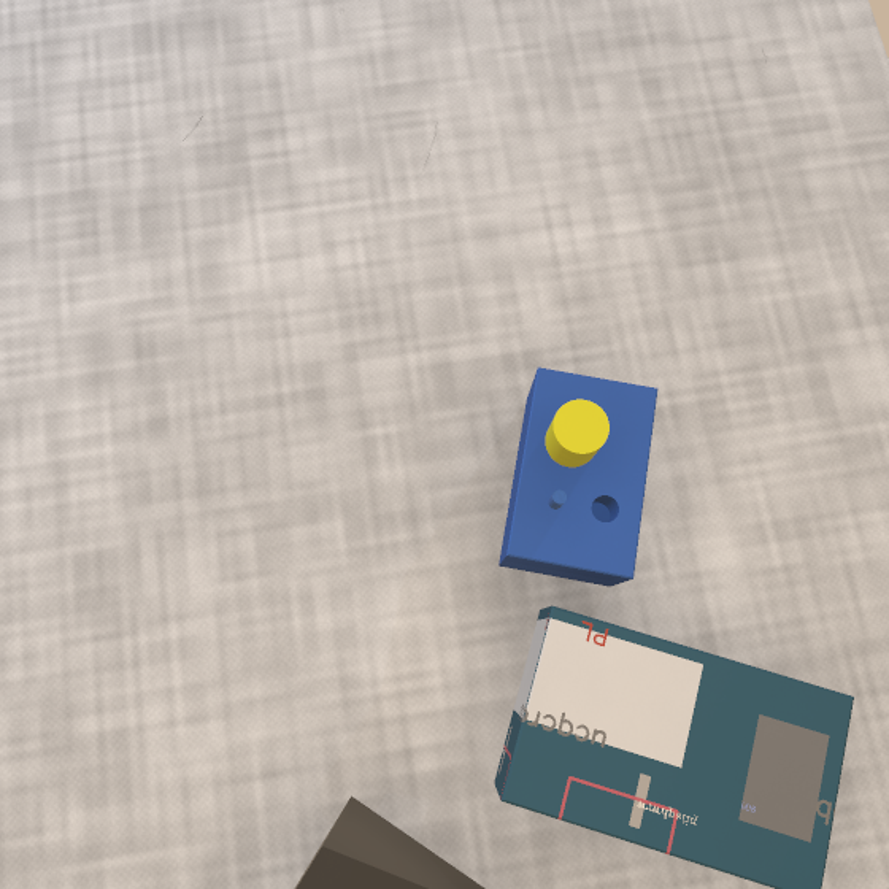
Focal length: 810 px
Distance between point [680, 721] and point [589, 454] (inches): 3.3 inches
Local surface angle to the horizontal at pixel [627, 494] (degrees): 0 degrees
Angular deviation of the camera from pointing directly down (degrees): 14 degrees
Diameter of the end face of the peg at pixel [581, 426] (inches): 0.7 inches
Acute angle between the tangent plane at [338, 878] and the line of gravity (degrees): 50 degrees
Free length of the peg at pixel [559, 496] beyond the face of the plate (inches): 0.4 inches
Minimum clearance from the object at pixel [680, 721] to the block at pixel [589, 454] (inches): 0.5 inches
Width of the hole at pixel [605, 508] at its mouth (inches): 0.3 inches
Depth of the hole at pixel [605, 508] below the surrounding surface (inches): 0.5 inches
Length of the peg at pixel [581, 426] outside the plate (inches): 0.7 inches
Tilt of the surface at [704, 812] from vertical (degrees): 90 degrees
